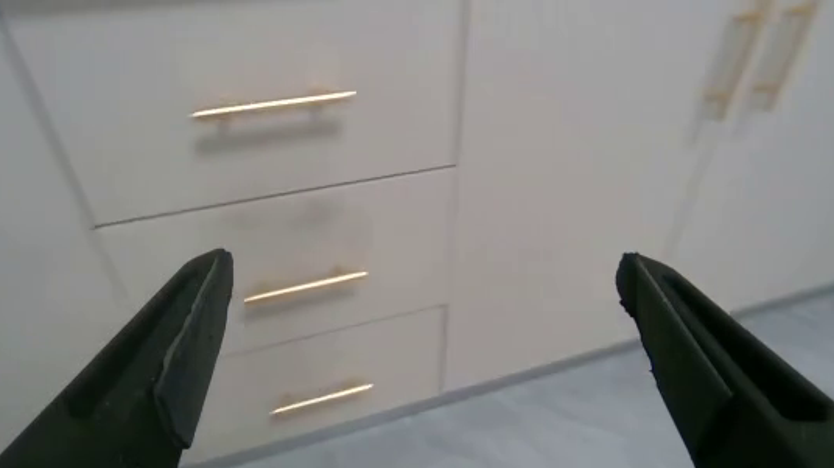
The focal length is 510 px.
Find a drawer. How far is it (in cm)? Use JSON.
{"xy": [136, 62], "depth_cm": 44.0}
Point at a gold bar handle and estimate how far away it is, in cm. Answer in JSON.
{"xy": [325, 98], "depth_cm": 51.1}
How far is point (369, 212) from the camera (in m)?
0.631
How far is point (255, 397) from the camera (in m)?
0.773
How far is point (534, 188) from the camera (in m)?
0.703
